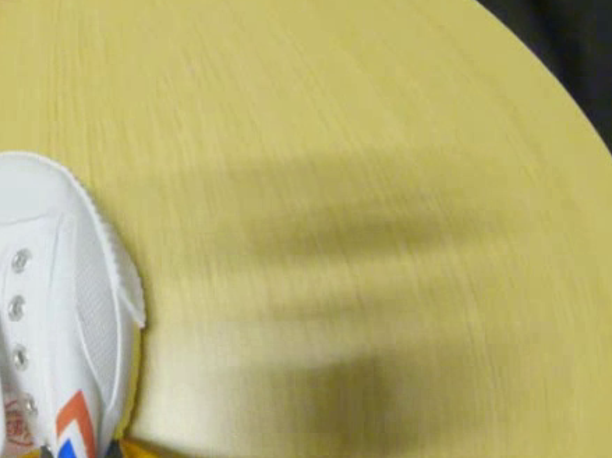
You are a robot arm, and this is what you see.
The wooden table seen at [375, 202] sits 0.192 meters from the camera.
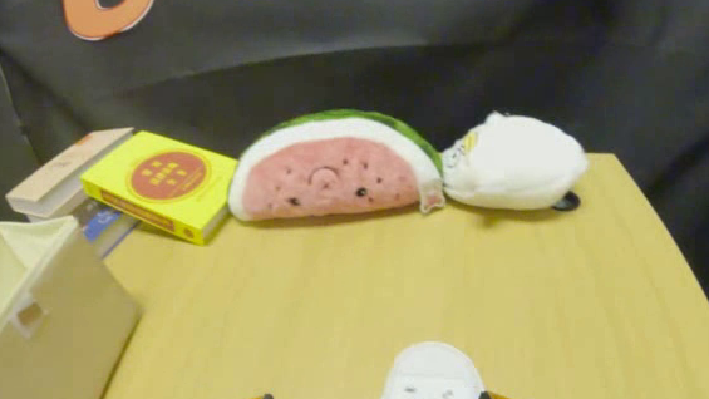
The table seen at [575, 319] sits 0.331 meters from the camera.
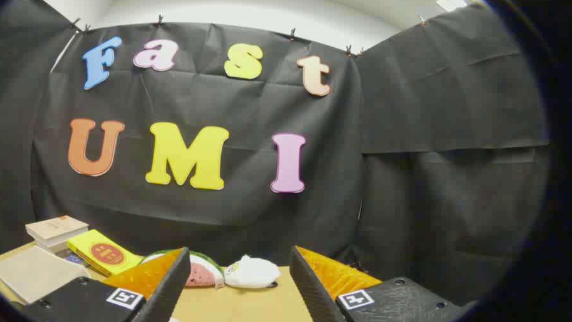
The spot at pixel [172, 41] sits 0.807 meters from the camera.
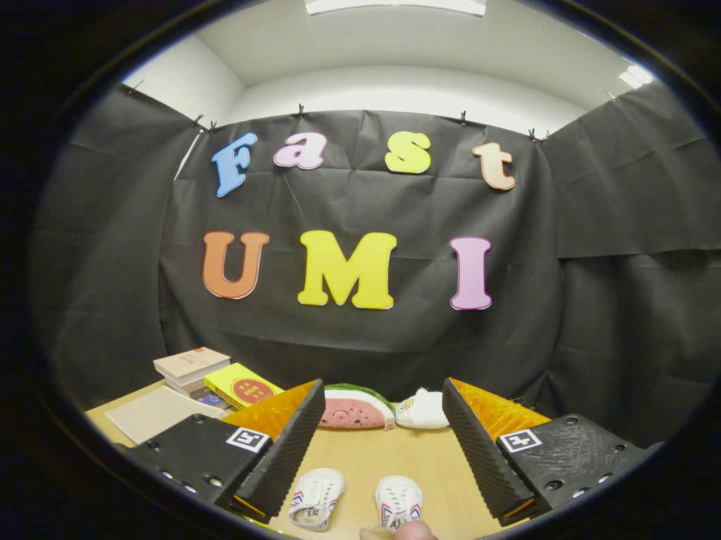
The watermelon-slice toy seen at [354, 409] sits 0.526 meters from the camera.
